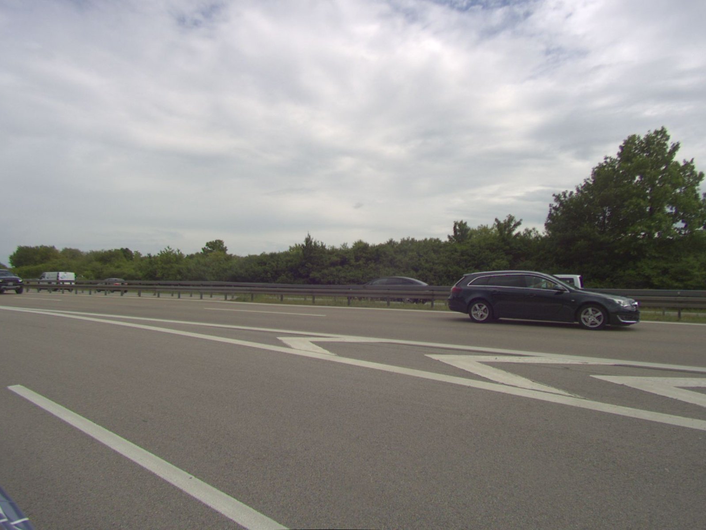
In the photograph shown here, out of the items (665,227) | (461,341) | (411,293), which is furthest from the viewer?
(665,227)

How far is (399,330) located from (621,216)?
28.5 m

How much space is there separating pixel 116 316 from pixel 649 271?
1257 inches

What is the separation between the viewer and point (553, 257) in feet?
115

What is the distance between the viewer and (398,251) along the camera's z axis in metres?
42.1

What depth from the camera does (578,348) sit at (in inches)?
326

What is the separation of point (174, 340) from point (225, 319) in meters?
4.55

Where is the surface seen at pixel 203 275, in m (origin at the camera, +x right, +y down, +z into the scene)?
(-18.23, 1.22, 52.67)

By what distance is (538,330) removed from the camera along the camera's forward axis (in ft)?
36.7

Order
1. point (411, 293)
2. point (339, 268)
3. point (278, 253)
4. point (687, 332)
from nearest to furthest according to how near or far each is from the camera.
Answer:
point (687, 332), point (411, 293), point (339, 268), point (278, 253)

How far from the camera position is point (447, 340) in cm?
929

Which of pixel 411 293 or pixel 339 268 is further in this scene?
pixel 339 268

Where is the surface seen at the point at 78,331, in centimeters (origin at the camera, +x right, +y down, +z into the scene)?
(-709, 166, 1107)

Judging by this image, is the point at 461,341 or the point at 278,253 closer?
the point at 461,341

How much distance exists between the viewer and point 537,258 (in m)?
36.1

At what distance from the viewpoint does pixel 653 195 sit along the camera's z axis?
102ft

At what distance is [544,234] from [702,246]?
1058cm

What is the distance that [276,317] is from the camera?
14.4 m

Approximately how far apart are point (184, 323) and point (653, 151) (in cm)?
3608

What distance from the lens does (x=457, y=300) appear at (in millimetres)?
12903

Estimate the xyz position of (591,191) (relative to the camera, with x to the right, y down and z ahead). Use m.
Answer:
(17.57, -5.32, 33.45)

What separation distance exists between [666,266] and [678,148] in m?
8.58

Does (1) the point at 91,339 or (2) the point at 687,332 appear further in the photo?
(2) the point at 687,332
